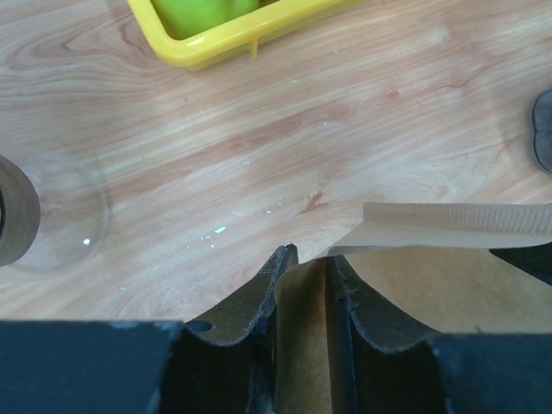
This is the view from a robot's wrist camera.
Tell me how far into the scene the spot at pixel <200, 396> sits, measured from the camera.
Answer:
Looks like 1.4 inches.
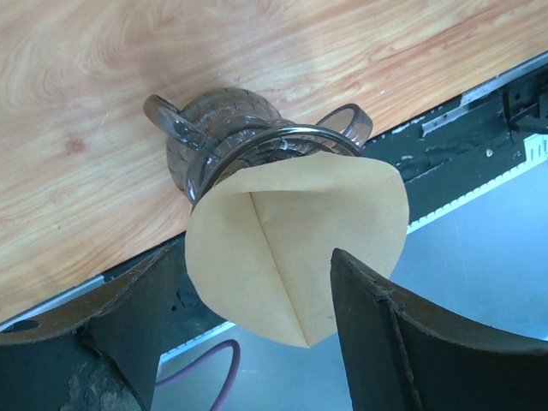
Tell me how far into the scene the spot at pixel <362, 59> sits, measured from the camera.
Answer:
Looks like 13.9 inches.
